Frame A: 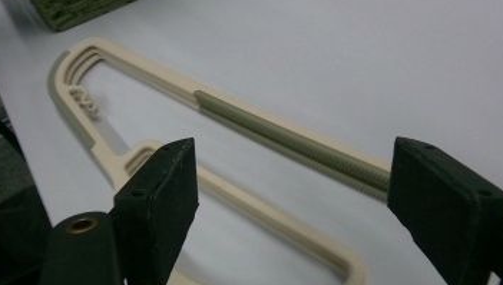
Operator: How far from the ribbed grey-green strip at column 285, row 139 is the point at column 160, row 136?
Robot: 3.5 inches
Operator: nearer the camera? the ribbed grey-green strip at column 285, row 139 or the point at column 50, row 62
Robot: The ribbed grey-green strip at column 285, row 139
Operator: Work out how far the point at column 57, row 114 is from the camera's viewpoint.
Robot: 9.9 inches
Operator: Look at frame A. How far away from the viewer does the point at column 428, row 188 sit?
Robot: 3.2 inches
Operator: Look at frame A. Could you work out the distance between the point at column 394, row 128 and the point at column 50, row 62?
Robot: 11.9 inches
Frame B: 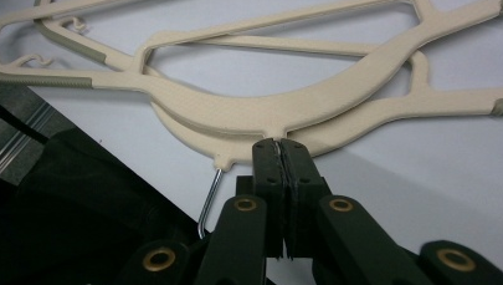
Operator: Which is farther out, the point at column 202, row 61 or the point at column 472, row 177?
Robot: The point at column 202, row 61
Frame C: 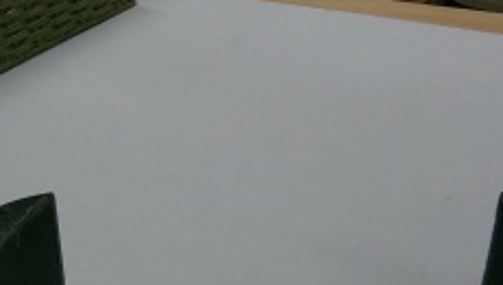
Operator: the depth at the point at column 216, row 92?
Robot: 15.2 inches
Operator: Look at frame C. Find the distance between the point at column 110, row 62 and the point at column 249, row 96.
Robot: 6.3 inches
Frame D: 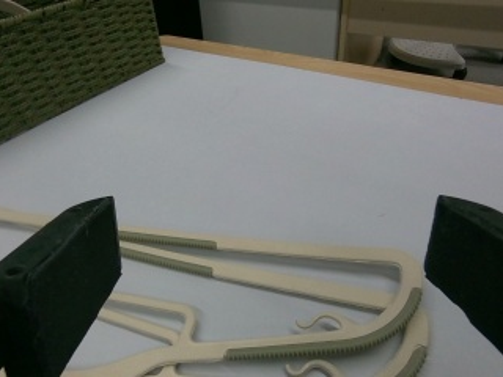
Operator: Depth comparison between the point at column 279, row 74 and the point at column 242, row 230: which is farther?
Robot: The point at column 279, row 74
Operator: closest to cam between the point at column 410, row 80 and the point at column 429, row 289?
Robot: The point at column 429, row 289
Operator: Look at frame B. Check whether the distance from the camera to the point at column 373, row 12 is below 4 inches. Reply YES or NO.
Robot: NO
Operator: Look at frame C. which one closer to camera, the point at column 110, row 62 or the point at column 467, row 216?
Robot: The point at column 467, row 216
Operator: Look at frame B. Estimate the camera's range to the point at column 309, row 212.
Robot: 2.8 inches
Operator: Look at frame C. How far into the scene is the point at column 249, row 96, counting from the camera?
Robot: 14.7 inches
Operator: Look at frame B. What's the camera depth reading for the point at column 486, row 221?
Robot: 3.5 inches
